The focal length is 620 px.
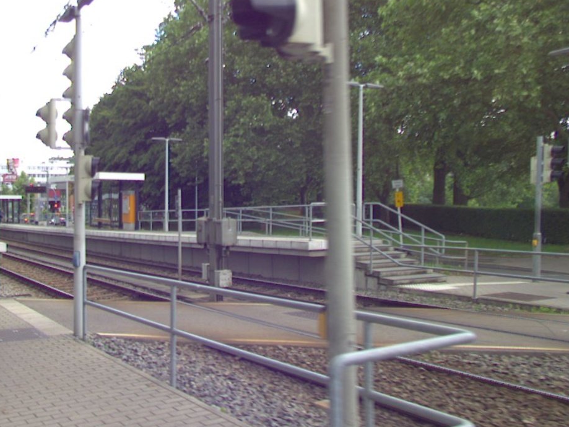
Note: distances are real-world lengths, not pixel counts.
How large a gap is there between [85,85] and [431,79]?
51.5 feet

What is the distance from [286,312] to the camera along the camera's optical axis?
9.82 meters

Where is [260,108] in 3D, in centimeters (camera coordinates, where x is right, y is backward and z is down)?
(-164, -4014, -655)

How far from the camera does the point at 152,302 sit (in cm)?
1062

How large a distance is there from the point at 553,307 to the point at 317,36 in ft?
30.9

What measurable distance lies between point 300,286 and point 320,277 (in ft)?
6.01

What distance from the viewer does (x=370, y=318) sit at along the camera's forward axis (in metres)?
9.27

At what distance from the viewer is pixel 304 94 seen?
142 feet

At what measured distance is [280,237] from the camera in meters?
18.2

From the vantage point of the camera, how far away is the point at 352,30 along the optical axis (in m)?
2.93

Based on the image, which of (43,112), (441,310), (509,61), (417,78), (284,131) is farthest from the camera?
(284,131)

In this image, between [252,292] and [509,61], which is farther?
[509,61]

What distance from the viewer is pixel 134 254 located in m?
26.0

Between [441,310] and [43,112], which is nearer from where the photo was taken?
[43,112]

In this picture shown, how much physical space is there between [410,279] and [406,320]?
5196 mm

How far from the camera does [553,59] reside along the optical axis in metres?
21.4

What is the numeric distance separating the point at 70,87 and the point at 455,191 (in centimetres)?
4758

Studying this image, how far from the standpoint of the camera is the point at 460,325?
873cm

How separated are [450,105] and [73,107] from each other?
1547 cm

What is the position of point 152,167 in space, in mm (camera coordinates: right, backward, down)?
(-11104, -50918, -3830)

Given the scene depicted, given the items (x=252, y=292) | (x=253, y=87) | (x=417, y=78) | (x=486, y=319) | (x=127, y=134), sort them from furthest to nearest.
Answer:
(x=127, y=134) → (x=253, y=87) → (x=417, y=78) → (x=252, y=292) → (x=486, y=319)

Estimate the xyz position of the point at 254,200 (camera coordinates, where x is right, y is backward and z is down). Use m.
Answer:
(-2.62, -51.70, -1.05)

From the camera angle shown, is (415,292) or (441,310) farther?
(415,292)
